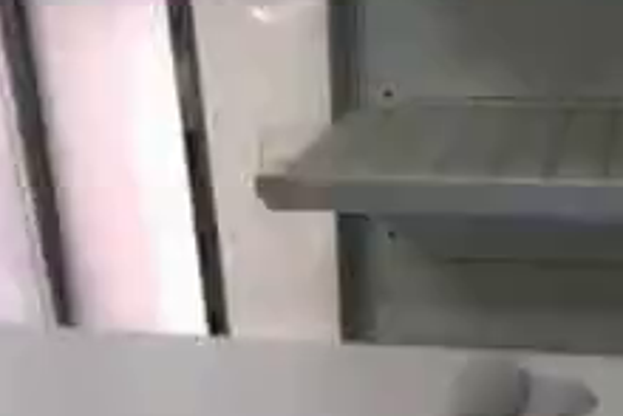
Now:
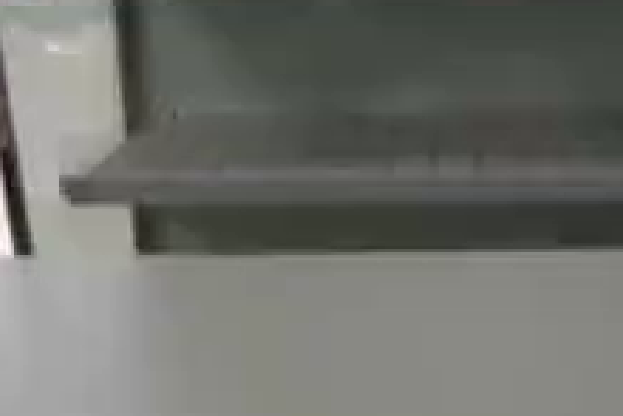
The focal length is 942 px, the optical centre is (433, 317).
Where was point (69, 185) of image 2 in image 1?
[264, 184]
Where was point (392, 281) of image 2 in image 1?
out of view
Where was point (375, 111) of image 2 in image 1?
out of view
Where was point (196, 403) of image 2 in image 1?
out of view
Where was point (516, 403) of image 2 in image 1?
out of view
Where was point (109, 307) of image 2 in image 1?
out of view
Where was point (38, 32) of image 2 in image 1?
out of view
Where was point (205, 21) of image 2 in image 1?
out of view
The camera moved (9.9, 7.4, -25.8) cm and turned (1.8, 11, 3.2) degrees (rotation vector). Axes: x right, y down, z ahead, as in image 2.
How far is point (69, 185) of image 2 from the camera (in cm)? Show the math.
In image 1: (264, 184)
Lens distortion: small
Corrected for the turn = (264, 184) rotated by (-1.8, -11, -3.2) degrees = (62, 223)
Shift in y = 223 - 185 = 38 px
Pixels from centre = 223 - 317 = -94 px
Depth = (focal length * move down - pixels from centre * move ahead) / shift = (942 * 7.4 - (-94) * (-25.8)) / 38 = (6970.8 - 2425.2) / 38 = 4545.6 / 38 = 119.6 cm
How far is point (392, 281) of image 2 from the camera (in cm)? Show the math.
In image 1: out of view, so can't triangulate
Depth by eye: about 61.7 cm
